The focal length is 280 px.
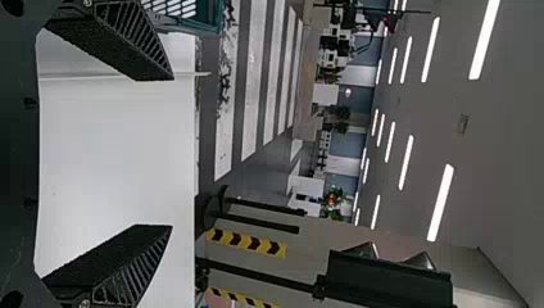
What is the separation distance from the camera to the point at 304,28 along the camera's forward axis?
618.1cm

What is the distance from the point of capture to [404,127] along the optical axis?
6.844 m

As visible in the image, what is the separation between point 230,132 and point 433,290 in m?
2.187

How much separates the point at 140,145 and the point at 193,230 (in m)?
0.357

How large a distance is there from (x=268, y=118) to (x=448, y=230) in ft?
9.599

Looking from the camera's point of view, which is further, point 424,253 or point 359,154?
point 359,154

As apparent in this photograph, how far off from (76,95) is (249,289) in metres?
2.736

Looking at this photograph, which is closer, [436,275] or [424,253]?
[436,275]

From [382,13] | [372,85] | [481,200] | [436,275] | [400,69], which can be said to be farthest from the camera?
[372,85]

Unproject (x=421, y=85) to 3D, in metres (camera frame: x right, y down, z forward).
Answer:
(3.233, -1.461, 5.989)

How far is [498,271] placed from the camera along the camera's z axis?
2485 millimetres

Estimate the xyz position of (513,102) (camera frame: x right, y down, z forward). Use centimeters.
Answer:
(234.0, -49.1, 266.8)

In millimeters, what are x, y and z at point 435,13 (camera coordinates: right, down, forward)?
(3406, -2907, 5745)

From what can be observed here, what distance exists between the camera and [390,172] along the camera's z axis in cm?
764.0

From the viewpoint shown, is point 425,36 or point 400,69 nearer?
point 425,36

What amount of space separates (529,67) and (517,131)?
59.3 centimetres

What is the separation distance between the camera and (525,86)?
2.536 m

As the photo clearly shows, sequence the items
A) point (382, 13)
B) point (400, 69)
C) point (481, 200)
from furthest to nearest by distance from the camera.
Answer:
1. point (400, 69)
2. point (382, 13)
3. point (481, 200)

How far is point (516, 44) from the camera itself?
9.099ft

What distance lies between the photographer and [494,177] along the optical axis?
2780 millimetres

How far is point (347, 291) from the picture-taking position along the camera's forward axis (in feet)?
5.533

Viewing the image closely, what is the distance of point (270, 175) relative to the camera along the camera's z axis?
5.076 meters

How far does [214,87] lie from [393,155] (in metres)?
6.467
